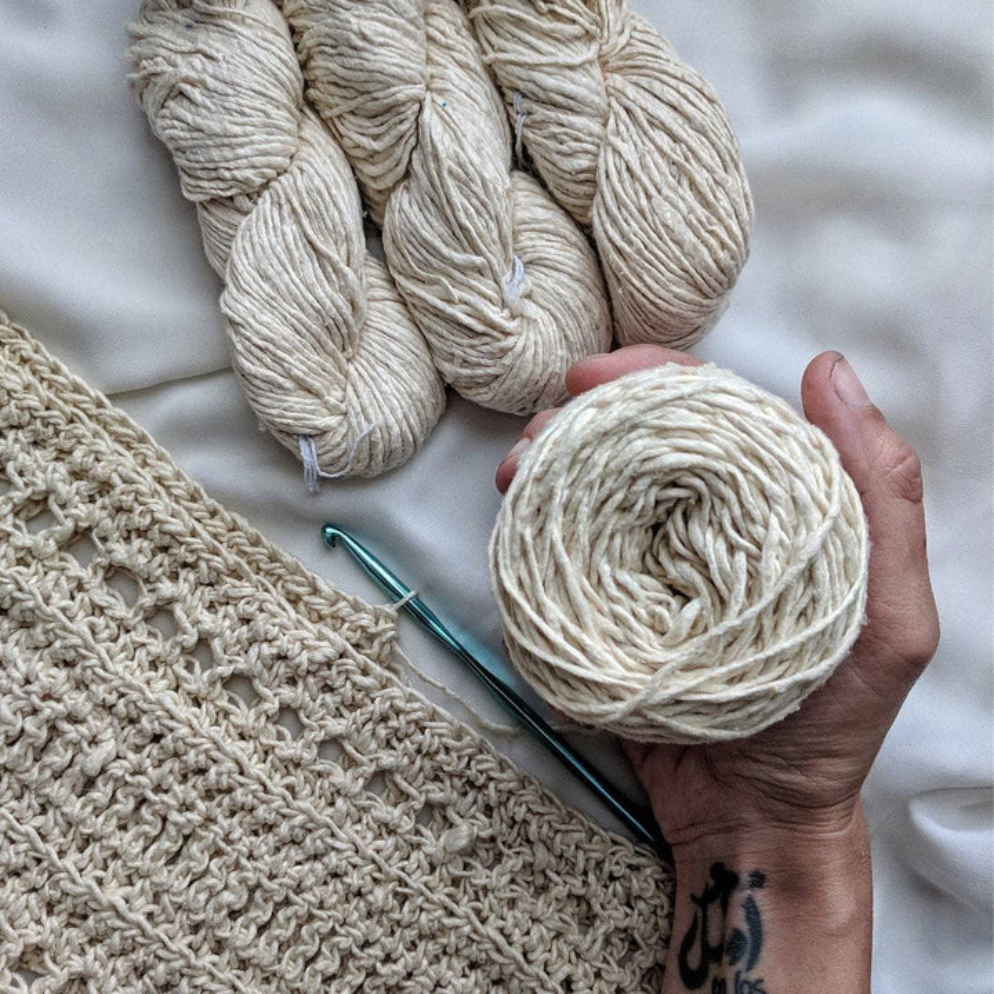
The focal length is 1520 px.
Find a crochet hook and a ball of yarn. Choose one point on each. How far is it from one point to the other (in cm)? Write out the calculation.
Crochet hook: at (501, 689), depth ~ 48.1 cm
Ball of yarn: at (678, 558), depth ~ 40.7 cm
Difference across the image ~ 6.5 cm
Depth difference = 48.1 - 40.7 = 7.4 cm
Straight-line distance = sqrt(difference across the image**2 + depth difference**2) = sqrt(6.5**2 + 7.4**2) = 9.8 cm
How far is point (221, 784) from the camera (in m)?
0.469
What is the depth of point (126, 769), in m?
0.468
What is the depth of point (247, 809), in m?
0.470
